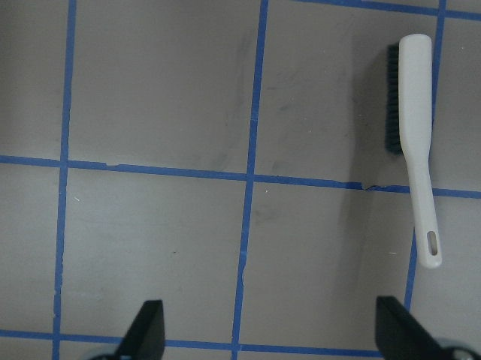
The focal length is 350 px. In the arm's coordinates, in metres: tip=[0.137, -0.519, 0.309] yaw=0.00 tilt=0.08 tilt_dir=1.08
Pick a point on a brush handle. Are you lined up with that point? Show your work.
Brush handle: at (415, 46)
Where the gripper would land: (243, 217)
Gap right in the image ~ 0.204 m
Gap up in the image ~ 0.208 m
Image right, in the arm's axes = (cos(yaw), sin(yaw)) = (cos(0.00), sin(0.00)) = (1.000, 0.000)
Image up, in the arm's axes = (-sin(yaw), cos(yaw)) = (0.000, 1.000)
Move = gap right * image right + gap up * image up = 0.204 * (1.000, 0.000) + 0.208 * (0.000, 1.000) = (0.204, 0.208) m
New position = tip + move = (0.137, -0.519) + (0.204, 0.208) = (0.341, -0.311) m
Distance to move = sqrt(0.204**2 + 0.208**2) = 0.291 m
Lined up (within 0.02 m)? 0.291 >= 0.02, so no
